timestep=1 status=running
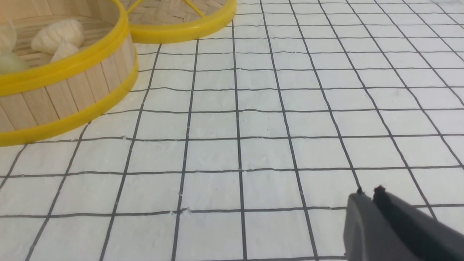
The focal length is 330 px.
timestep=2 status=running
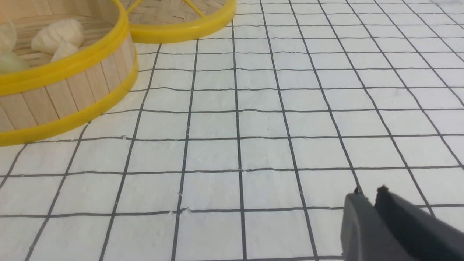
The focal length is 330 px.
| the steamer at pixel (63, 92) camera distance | 0.297 meters |
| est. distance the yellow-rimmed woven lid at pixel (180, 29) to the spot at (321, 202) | 0.295 meters |
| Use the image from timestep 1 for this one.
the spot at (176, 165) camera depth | 0.282 meters |
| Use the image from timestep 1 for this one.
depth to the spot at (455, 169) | 0.266 meters |
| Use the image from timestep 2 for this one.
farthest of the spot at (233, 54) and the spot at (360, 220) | the spot at (233, 54) |
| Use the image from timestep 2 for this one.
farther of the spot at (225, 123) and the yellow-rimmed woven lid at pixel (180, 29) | the yellow-rimmed woven lid at pixel (180, 29) |
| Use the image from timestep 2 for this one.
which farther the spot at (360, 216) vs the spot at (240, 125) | the spot at (240, 125) |
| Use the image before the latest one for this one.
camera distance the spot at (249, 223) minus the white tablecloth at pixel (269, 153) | -0.051 meters |
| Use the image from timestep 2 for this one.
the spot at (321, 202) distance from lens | 0.250 meters |
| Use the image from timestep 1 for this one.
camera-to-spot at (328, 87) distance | 0.357 meters |
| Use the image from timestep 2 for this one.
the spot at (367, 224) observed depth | 0.089 meters |
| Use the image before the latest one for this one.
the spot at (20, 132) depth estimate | 0.299 meters |
